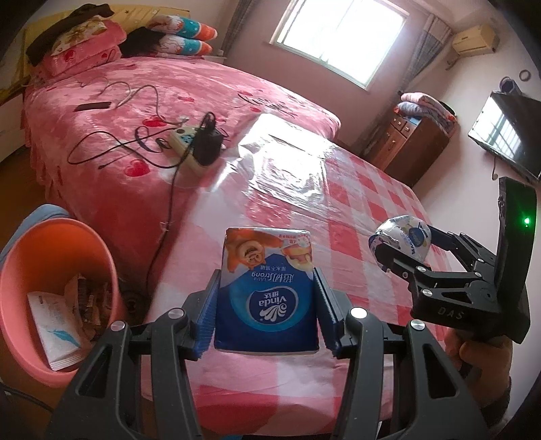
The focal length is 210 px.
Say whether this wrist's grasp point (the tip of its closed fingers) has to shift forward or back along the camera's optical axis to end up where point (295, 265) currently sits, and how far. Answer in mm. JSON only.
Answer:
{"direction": "back", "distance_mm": 20}

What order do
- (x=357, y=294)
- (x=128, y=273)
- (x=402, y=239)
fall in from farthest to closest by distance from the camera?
(x=128, y=273) → (x=357, y=294) → (x=402, y=239)

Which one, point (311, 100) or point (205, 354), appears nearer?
point (205, 354)

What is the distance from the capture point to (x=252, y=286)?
10.2 cm

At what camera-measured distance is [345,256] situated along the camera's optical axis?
0.247 m

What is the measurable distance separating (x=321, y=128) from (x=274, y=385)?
1.068 metres

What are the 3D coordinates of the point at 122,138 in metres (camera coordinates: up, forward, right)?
(0.196, 0.373, -0.343)

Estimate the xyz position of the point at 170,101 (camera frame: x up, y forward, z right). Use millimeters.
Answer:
(437, 606, -356)

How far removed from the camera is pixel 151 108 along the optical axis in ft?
1.750

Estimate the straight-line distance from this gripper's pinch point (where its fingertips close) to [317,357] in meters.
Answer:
0.096

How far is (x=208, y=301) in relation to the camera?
8.7 cm

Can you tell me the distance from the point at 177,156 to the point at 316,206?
0.310m

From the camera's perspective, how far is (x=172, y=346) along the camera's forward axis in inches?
2.19

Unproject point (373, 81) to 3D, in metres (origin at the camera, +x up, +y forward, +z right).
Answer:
(1.688, 1.839, 1.278)

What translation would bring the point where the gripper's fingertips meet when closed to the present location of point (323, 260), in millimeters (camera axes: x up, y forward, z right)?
(-10, 98, 64)

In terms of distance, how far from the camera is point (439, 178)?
3.533 feet

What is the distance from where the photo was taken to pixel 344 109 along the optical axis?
86.64 inches

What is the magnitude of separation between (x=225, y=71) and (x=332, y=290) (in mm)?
1730

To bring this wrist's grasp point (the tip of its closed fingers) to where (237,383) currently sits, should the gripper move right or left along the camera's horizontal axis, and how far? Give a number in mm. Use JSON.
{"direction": "left", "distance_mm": 20}

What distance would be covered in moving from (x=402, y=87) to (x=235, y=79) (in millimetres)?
1956

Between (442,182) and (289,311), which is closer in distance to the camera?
(289,311)

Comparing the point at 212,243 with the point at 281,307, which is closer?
the point at 281,307

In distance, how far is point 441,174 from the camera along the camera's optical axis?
3.519ft

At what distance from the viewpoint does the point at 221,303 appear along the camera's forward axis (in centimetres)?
9.7

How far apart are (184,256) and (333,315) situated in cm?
11.4

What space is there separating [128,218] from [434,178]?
5.619 feet

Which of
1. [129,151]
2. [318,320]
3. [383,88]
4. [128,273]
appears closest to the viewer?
[318,320]
